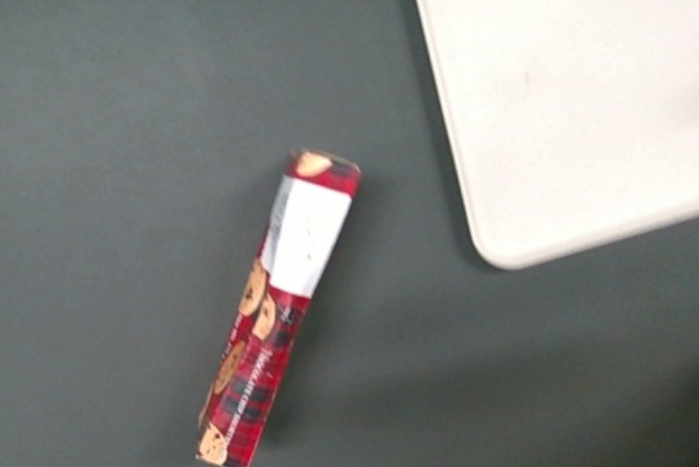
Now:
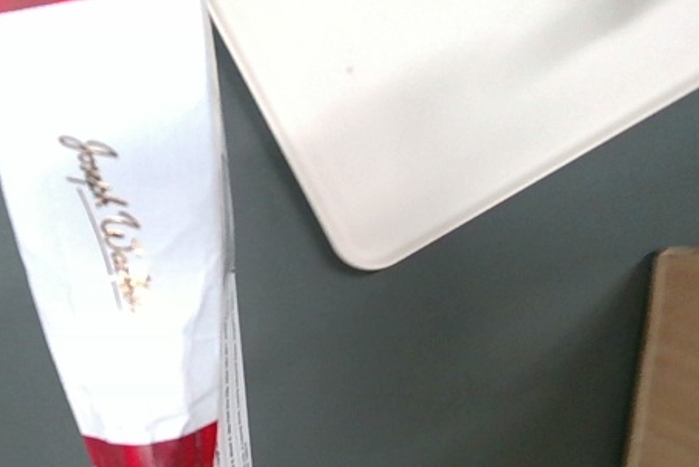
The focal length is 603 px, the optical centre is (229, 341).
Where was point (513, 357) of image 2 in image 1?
[609, 383]
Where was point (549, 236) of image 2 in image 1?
[673, 276]
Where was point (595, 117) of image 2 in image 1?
out of view
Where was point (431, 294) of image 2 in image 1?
[547, 303]
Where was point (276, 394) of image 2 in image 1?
[379, 363]
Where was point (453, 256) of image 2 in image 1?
[577, 273]
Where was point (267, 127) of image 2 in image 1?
[438, 115]
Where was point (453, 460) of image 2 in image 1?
out of view
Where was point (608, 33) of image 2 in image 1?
out of view
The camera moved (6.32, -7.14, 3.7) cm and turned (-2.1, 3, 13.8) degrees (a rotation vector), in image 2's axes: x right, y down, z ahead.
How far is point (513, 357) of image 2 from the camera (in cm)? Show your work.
Same point in image 1: (609, 383)
Lens distortion: small
Corrected for the turn = (609, 383) rotated by (2.1, -3, -13.8) degrees = (563, 275)
Shift in y = 275 - 357 = -82 px
Pixels from centre = 275 - 341 = -66 px
Depth = (focal length × move down - pixels from centre × move ahead) / shift = (603 × (-7.14) - (-66) × 3.7) / (-82) = (-4305.42 - (-244.2)) / (-82) = -4061.22 / (-82) = 49.5 cm
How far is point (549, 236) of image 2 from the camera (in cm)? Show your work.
Same point in image 1: (673, 276)
Lens distortion: small
Corrected for the turn = (673, 276) rotated by (2.1, -3, -13.8) degrees = (600, 159)
Shift in y = 159 - 236 = -77 px
Pixels from centre = 159 - 341 = -182 px
Depth = (focal length × move down - pixels from centre × move ahead) / shift = (603 × (-7.14) - (-182) × 3.7) / (-77) = (-4305.42 - (-673.4)) / (-77) = -3632.02 / (-77) = 47.2 cm
